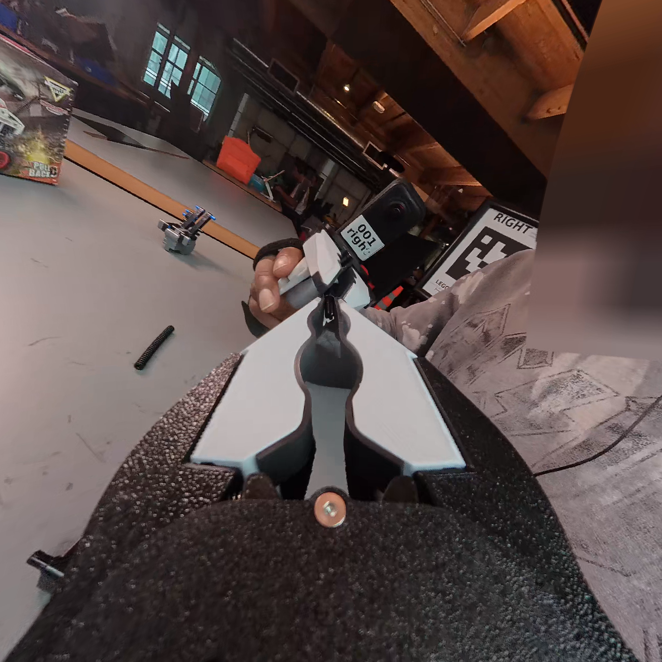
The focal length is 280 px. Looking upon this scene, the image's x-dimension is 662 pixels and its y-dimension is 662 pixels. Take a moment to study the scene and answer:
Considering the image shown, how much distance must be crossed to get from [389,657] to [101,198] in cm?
64.9

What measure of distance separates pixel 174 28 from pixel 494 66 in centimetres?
418.9

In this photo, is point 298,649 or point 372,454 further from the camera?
point 372,454

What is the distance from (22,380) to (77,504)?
0.307 ft

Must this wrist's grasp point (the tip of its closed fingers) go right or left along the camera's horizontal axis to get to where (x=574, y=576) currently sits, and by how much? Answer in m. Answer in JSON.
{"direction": "right", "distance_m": 0.041}

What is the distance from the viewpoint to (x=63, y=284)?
26.4cm

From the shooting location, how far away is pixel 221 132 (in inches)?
183.96

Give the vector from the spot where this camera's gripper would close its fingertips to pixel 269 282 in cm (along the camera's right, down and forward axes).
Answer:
(-5.2, -2.7, 8.2)

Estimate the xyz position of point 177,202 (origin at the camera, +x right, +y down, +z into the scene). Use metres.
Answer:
(-0.328, -0.273, 0.591)

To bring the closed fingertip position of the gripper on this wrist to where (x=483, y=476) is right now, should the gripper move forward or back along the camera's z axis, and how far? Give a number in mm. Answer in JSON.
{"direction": "back", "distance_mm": 92}

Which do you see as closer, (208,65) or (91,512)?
(91,512)

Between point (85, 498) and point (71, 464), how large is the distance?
2.2 centimetres

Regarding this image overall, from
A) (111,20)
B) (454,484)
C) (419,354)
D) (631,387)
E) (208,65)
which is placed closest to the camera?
(454,484)

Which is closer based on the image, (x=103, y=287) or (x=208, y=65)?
(x=103, y=287)

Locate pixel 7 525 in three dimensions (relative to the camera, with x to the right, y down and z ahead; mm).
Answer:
(-145, 87, 124)

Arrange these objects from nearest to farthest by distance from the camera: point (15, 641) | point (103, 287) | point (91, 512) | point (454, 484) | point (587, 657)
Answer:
point (587, 657) < point (454, 484) < point (15, 641) < point (91, 512) < point (103, 287)

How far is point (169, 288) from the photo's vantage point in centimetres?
36.2

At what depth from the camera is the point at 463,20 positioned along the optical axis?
297.0 cm

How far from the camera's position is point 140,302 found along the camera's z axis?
0.30 metres

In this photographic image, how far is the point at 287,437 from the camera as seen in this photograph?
0.226ft

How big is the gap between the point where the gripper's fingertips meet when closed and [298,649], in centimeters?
12.9

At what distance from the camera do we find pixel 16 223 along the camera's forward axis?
0.30 m

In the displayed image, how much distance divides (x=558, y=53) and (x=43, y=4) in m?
4.42

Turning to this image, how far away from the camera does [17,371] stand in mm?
179

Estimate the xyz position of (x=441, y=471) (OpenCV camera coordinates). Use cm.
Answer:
(2.5, 3.2, 6.2)

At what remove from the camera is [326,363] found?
0.38 m

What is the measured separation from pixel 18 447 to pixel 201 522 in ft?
0.58
